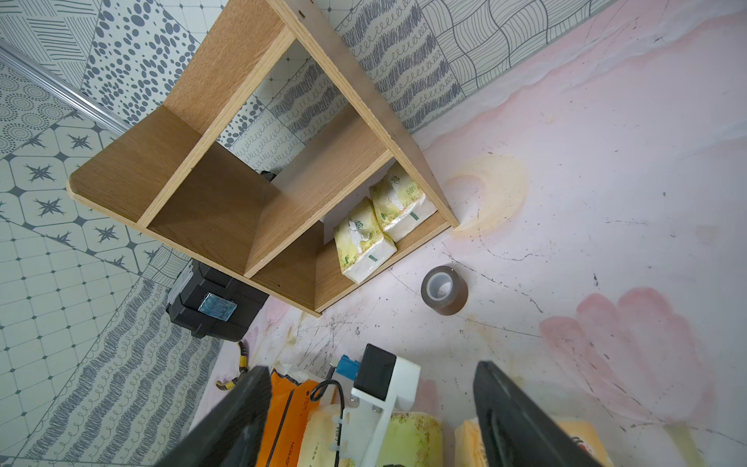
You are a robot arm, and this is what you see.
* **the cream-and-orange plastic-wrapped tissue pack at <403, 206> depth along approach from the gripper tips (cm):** 32.5
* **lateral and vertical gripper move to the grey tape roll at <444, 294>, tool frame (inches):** 3.8 to the right, 5.4 down
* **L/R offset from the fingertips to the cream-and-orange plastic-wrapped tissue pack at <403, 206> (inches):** 2.0 to the right
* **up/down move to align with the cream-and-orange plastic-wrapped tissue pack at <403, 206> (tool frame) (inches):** 2.7 down
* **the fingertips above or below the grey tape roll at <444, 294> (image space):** below
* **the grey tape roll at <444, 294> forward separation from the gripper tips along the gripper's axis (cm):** 20.9
